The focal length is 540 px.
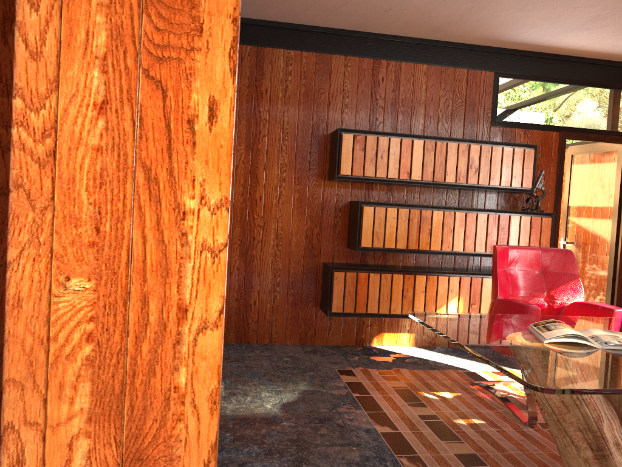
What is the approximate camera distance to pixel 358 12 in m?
3.96

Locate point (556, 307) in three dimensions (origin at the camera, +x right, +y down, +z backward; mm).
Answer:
(1586, 476, -3478)

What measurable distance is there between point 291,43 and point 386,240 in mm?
1740

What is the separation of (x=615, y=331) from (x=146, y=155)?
241 cm

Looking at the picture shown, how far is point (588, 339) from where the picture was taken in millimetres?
2221

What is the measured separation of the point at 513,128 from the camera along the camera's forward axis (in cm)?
464

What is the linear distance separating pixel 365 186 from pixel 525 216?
132 centimetres

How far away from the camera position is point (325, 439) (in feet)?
8.62

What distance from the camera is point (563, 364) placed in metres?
1.84

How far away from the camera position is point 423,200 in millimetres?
4546

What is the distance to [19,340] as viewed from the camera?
84 centimetres

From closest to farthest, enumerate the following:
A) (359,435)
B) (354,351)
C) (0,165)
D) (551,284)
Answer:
(0,165) → (359,435) → (551,284) → (354,351)

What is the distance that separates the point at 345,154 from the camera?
4.09 metres

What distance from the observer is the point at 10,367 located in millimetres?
841

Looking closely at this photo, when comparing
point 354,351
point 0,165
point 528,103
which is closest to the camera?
point 0,165

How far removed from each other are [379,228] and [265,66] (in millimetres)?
1564

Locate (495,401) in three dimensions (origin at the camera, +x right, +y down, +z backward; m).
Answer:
(1.14, 1.03, -3.32)

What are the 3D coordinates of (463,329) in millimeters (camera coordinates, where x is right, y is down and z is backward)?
(661, 414, -2332)

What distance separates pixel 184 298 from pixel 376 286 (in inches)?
134

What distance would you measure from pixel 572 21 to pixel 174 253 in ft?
13.1

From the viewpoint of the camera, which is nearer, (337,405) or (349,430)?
(349,430)

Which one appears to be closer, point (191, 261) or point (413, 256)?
point (191, 261)
